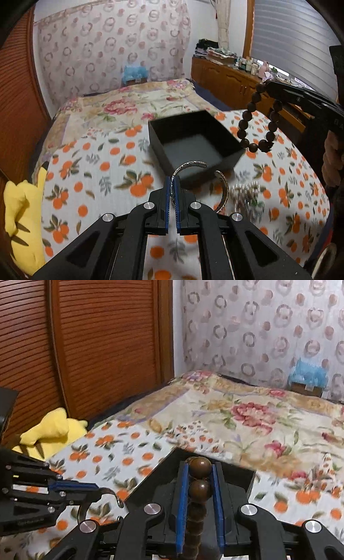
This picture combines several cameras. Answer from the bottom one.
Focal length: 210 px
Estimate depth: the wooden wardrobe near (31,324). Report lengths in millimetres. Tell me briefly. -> It's about 679 millimeters away.
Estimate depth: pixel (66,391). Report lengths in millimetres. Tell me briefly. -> It's about 898 millimeters away.
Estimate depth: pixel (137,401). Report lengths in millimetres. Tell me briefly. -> It's about 1133 millimeters away.
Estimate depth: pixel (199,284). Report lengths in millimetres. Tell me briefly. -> It's about 1866 millimeters away.
